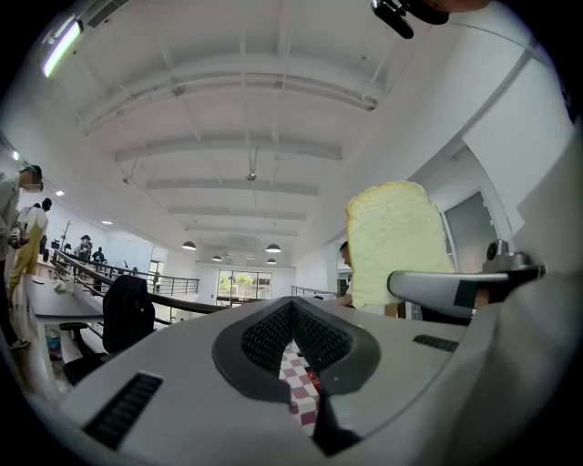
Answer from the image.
Of pixel (x=374, y=119) and pixel (x=294, y=313), which has the smaller depth? Tell me briefly.
=> Pretty sure it's pixel (x=294, y=313).
Determine whether pixel (x=367, y=186) is positioned at a distance of less than 3 m from the camera. (Y/N)
=> Y
How much further away from here is pixel (x=308, y=203) than pixel (x=262, y=172)? Tell me briefly.
=> Approximately 1.09 m.
Is pixel (x=271, y=106) set back farther from the camera than pixel (x=268, y=197)? (Y/N)
=> N
